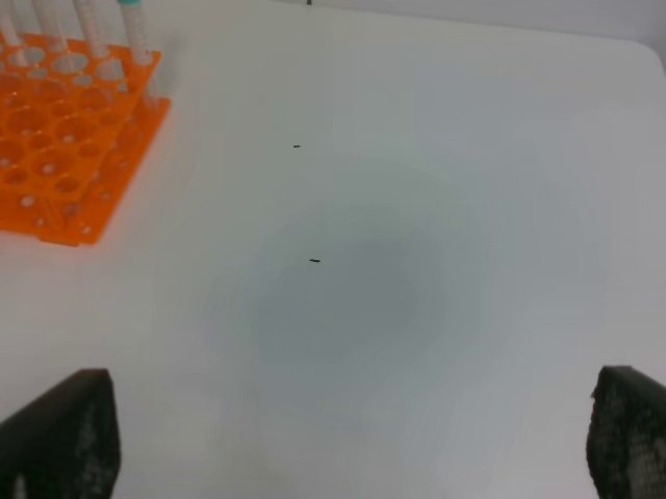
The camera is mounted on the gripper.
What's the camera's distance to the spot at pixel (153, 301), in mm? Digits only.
449
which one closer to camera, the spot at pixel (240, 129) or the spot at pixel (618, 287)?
spot at pixel (618, 287)
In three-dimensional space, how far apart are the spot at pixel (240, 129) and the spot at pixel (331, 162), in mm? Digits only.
92
